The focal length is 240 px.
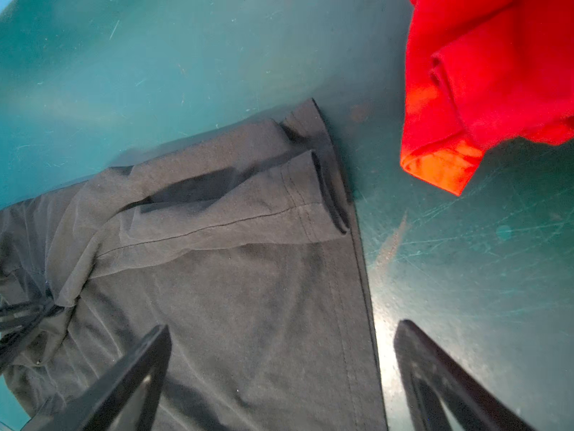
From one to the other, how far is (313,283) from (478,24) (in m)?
0.164

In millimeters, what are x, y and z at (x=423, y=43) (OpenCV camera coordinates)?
(61, -72, 108)

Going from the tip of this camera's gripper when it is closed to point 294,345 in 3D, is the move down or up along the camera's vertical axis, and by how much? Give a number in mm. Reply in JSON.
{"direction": "down", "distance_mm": 55}

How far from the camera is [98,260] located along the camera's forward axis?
0.281 meters

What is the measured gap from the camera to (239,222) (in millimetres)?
176

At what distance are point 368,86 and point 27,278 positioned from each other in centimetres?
54.8

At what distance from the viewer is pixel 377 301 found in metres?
0.181

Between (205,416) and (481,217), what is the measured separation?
295 mm

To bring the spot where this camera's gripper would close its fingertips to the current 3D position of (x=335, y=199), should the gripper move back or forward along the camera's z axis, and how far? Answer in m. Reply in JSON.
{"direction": "forward", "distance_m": 0.076}

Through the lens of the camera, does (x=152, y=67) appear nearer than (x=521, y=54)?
No

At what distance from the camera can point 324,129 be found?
0.170 m

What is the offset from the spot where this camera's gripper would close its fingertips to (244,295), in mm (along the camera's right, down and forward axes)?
(-32, 21, 124)

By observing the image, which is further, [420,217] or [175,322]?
[175,322]

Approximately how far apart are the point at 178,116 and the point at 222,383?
0.250 meters

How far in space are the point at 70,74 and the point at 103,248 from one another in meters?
0.224

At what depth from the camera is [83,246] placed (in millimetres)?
282

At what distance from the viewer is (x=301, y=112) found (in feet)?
0.572

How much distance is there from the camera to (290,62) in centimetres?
18.7

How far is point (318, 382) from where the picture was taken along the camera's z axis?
20.2 cm

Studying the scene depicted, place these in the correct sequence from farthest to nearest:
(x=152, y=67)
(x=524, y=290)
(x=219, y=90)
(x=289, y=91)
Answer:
(x=152, y=67), (x=219, y=90), (x=289, y=91), (x=524, y=290)

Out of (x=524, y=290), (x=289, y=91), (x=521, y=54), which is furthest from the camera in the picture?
(x=289, y=91)

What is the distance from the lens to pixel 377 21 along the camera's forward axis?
6.39 inches

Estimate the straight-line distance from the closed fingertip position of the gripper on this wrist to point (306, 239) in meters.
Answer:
0.080

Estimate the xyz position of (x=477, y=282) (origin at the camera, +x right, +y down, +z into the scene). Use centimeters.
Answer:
(11.7, 3.8, 15.9)

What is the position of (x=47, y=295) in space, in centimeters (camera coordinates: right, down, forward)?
(-35.1, 11.0, 33.7)

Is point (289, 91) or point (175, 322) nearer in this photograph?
point (289, 91)

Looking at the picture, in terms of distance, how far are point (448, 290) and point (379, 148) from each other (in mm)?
97
